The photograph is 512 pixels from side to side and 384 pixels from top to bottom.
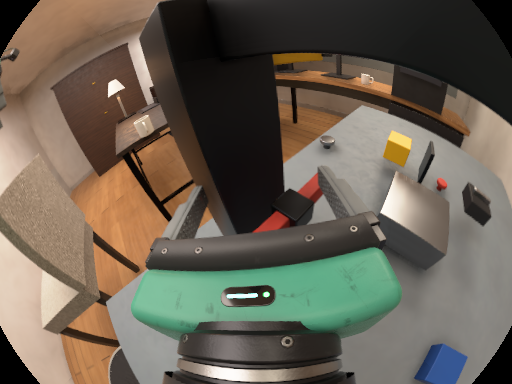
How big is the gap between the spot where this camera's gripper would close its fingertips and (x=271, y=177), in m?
0.021

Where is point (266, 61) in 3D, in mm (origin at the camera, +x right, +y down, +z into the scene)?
(8, -100, 107)

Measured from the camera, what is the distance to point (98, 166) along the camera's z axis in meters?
2.231

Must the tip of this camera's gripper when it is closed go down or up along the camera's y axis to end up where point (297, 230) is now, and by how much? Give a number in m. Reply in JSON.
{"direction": "down", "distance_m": 0.024}

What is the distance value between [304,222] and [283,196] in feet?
0.107

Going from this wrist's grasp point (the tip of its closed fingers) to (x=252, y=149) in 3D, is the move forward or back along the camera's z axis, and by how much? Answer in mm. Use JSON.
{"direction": "back", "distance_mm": 22}

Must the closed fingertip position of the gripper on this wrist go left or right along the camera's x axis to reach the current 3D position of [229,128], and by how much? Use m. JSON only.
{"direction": "left", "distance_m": 0.023}

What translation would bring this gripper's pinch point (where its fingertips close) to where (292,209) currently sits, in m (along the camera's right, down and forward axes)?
(0.029, 0.023, -0.009)

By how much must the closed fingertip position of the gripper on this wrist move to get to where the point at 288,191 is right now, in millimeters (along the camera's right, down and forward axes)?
(28, 7, 7)

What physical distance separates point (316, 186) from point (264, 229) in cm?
7.3

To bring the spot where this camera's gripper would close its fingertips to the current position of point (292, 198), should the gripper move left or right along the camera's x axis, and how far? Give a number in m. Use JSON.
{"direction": "right", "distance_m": 0.031}

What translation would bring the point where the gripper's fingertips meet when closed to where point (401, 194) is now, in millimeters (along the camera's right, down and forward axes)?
(243, 11, 58)

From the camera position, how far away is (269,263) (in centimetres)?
6.3

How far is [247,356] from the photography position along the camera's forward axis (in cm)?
2.9

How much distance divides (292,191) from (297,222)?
0.036 metres

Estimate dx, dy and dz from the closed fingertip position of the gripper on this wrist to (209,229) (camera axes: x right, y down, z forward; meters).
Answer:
(-0.093, 0.079, 0.155)

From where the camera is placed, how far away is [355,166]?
38.3 cm

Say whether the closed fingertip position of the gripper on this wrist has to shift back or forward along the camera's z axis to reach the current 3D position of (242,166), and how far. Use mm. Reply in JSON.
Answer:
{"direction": "back", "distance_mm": 21}

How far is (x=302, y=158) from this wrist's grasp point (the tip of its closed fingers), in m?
0.303

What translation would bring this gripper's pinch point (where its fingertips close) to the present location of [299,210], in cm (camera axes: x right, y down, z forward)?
(3.5, 2.4, -1.2)
